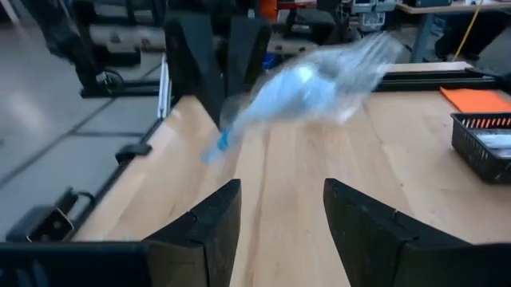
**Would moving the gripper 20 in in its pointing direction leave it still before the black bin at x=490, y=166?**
No.

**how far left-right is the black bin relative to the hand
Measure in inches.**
Estimate: 11.4 in to the right.

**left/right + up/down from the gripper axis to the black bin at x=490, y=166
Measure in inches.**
It's 11.4 in to the right and 3.4 in down in the gripper's frame.

